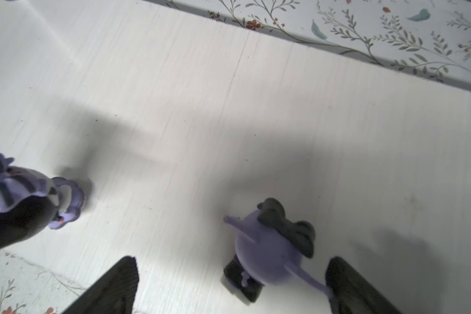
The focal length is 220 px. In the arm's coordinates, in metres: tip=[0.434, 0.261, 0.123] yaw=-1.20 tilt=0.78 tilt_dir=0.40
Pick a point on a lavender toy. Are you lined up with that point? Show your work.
Lavender toy: pixel (268, 254)
Spot straight below the gripper: (231, 256)
Gap right in the image ~ 0.018 m
Gap up in the image ~ 0.004 m
Image right, in the arm's axes = (cos(yaw), sin(yaw)) = (cos(-1.20), sin(-1.20)) = (0.362, -0.932)
Image up, in the arm's axes = (-sin(yaw), cos(yaw)) = (0.932, 0.362)
Move = gap right * image right + gap up * image up = 0.018 * (0.362, -0.932) + 0.004 * (0.932, 0.362) = (0.010, -0.015) m
Target = tip + move = (0.434, 0.261) + (0.010, -0.015) = (0.444, 0.246) m
Distance to move = sqrt(0.010**2 + (-0.015)**2) = 0.018 m
Lined up (within 0.02 m)? 0.018 < 0.02, so yes
